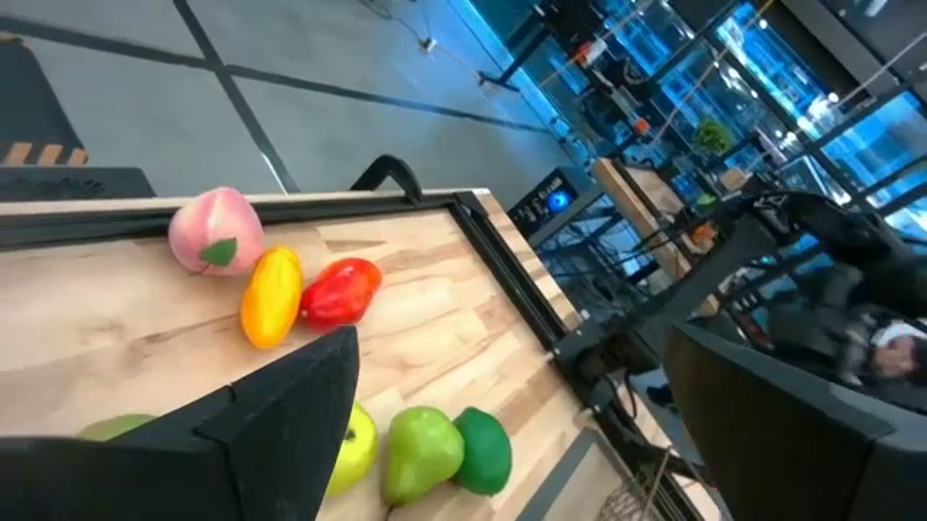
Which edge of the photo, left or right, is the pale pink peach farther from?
right
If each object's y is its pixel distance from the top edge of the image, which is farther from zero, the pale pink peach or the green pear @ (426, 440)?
the green pear
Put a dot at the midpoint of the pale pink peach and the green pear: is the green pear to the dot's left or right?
right
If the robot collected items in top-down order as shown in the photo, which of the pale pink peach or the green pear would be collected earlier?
the pale pink peach
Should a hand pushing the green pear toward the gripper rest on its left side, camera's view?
yes
